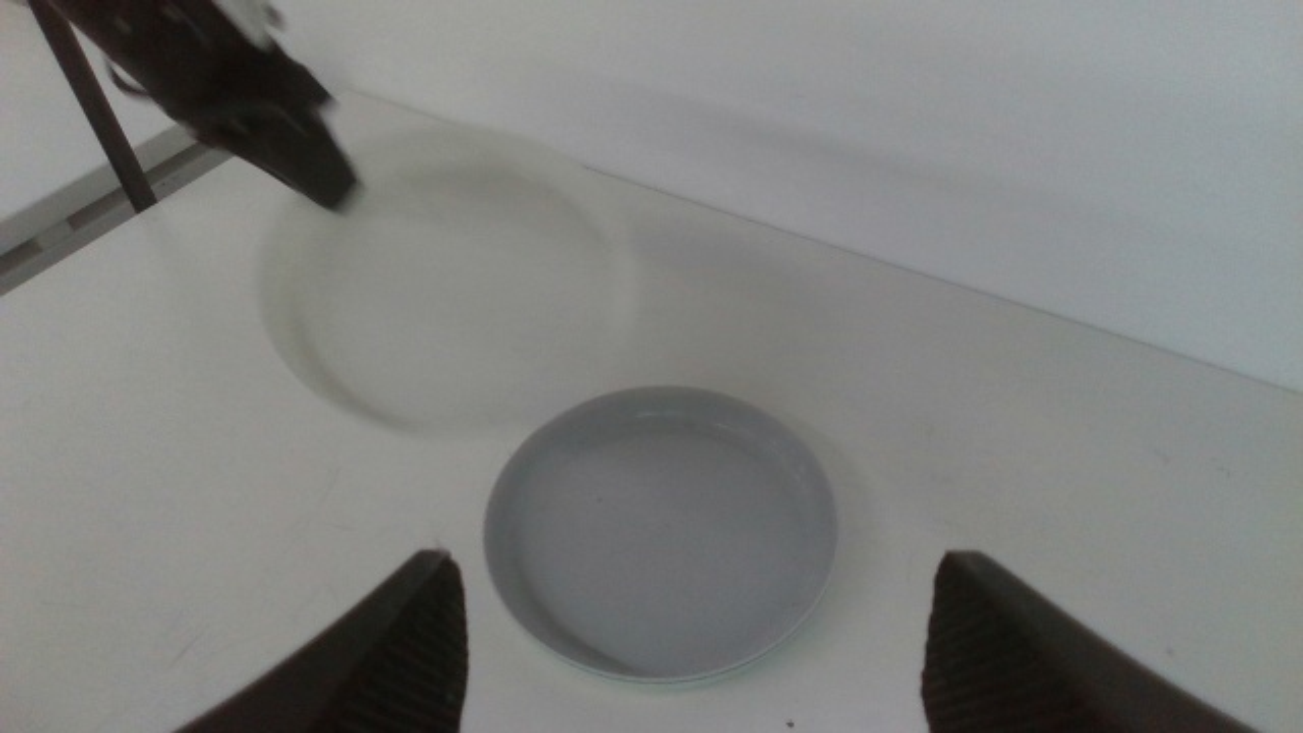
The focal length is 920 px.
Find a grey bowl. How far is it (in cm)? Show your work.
Position in the image: (662, 532)
Endpoints: (483, 534), (837, 534)
Size in pixels = 837 - 483 = 354 px
True size: about 18.9 cm
Depth = focal length * true size / size in pixels = 920 * 18.9 / 354 = 49.1 cm
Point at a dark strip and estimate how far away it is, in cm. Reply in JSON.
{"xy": [84, 204], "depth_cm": 81.0}
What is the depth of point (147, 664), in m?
0.473
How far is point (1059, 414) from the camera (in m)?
0.568
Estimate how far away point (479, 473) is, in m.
0.547
